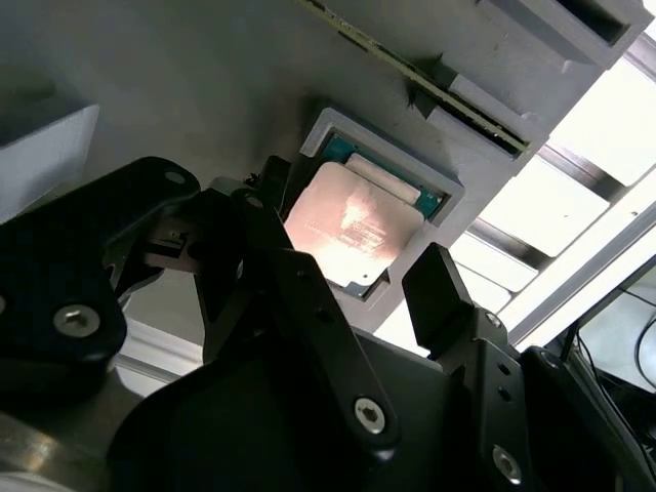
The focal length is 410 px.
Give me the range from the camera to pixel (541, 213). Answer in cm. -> 16.7 cm.
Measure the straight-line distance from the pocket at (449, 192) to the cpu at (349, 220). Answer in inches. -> 1.4 in.
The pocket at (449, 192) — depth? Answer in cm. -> 14.2 cm.
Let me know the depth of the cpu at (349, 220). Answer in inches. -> 5.7 in.
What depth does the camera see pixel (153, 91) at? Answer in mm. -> 137 mm.
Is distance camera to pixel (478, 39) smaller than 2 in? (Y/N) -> N.
